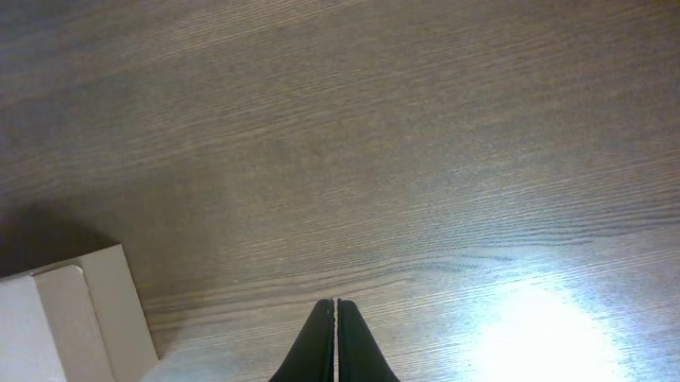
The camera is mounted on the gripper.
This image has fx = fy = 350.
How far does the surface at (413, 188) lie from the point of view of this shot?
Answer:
33.4 cm.
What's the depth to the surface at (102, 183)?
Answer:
35.5 cm.
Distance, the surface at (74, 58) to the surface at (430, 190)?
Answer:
38.4 cm.
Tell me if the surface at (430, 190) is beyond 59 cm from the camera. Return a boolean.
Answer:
False
